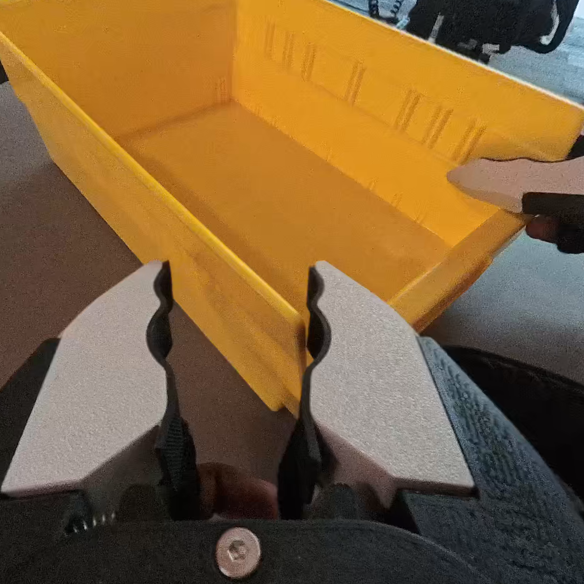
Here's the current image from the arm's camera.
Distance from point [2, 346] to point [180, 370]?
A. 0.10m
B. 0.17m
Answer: A
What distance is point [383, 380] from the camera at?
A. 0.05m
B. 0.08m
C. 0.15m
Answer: B
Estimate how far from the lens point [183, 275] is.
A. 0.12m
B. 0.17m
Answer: B
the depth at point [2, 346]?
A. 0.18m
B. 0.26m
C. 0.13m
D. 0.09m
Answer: A
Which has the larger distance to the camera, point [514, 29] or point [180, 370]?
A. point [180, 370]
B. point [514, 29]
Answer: B
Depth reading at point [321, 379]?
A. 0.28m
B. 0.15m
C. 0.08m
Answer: C
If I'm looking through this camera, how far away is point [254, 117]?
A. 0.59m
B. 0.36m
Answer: B
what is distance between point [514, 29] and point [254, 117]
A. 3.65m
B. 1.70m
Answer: B
